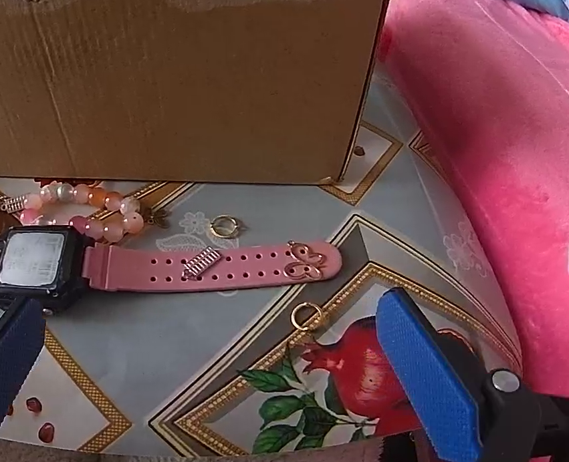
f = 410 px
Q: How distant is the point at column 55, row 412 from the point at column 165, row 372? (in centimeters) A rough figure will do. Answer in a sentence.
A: In the real scene, the point at column 165, row 372 and the point at column 55, row 412 are separated by 5 centimeters, point to point.
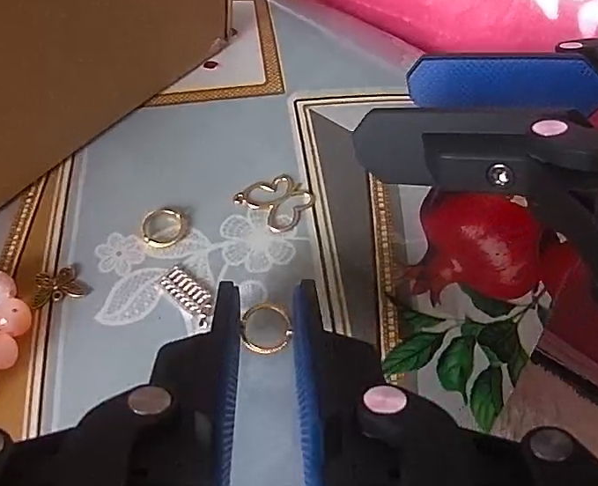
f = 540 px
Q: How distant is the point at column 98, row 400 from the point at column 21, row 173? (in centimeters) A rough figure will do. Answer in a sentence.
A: In the real scene, the point at column 21, row 173 and the point at column 98, row 400 are separated by 7 centimeters, point to point.
